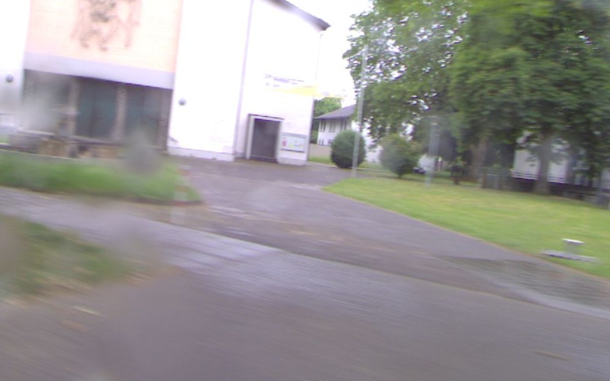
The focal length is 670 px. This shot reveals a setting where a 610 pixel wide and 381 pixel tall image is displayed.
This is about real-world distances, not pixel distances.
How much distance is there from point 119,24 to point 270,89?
29.6 feet

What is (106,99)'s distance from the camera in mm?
36024

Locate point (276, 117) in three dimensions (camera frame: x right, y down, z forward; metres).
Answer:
(-2.05, -4.81, 45.62)

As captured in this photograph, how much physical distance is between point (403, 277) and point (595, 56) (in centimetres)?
2717

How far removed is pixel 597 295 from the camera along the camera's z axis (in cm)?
986

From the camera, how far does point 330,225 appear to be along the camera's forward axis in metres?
14.4

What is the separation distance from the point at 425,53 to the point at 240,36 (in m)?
19.3

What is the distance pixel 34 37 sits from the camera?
1354 inches

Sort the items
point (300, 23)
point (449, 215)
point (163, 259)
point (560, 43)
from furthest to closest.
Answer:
point (300, 23) > point (560, 43) > point (449, 215) > point (163, 259)

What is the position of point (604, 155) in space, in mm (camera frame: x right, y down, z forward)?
(14719, -1757, 35476)

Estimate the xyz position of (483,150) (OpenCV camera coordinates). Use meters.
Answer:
(13.99, -3.14, 55.64)

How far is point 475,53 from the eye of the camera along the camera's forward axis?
113 ft

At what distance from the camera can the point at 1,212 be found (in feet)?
28.8

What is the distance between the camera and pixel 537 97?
3193 centimetres

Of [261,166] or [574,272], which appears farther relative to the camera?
[261,166]

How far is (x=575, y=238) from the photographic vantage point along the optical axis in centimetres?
1644

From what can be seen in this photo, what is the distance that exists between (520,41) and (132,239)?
3279cm

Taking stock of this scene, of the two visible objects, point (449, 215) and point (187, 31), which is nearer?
point (449, 215)

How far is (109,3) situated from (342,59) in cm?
2849

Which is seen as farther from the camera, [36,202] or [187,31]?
[187,31]

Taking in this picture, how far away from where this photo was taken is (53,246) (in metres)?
7.23

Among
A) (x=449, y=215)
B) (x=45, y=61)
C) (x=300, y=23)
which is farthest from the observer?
(x=300, y=23)

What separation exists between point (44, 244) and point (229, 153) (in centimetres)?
3005
